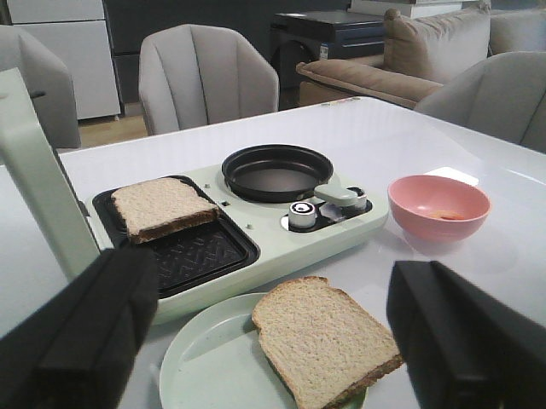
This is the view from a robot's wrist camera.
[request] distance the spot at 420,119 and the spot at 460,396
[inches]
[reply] It comes to 41.0in.
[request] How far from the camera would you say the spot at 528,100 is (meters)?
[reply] 0.985m.
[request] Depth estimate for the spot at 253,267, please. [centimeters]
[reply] Somewhere near 44.6cm.
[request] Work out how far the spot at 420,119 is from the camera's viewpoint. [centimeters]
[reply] I'd estimate 103.8cm.
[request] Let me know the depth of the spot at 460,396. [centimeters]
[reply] It's about 7.1cm away.
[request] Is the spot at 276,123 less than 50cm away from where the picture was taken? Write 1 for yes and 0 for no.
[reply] 0
